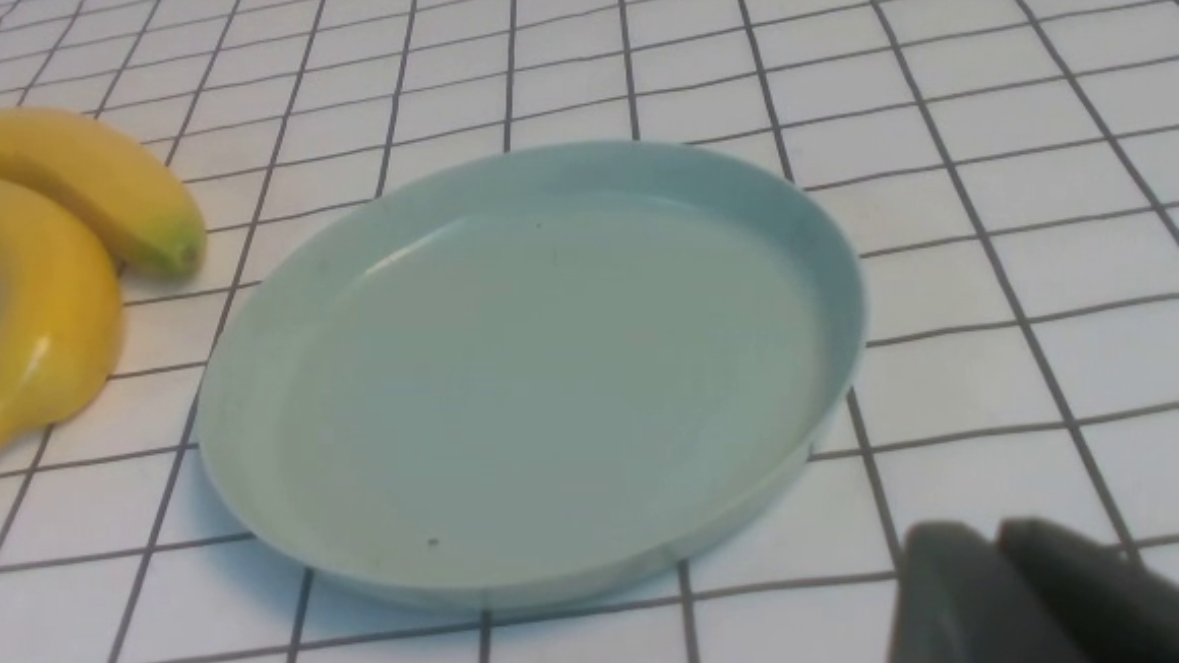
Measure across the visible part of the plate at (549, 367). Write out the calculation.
Real span ~ 17.9 cm
Opposite edges: (203, 461), (862, 296)
Apparent span = sqrt((862 - 203)**2 + (461 - 296)**2) = 679 px
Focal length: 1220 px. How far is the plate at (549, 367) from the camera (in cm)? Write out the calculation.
Distance = focal length * real span / apparent span = 1220 * 17.9 / 679 = 32.2 cm
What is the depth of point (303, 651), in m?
0.290
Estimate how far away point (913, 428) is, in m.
0.302
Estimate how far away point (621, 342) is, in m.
0.346
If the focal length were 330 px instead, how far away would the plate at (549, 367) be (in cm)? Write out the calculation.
Distance = focal length * real span / apparent span = 330 * 17.9 / 679 = 8.7 cm
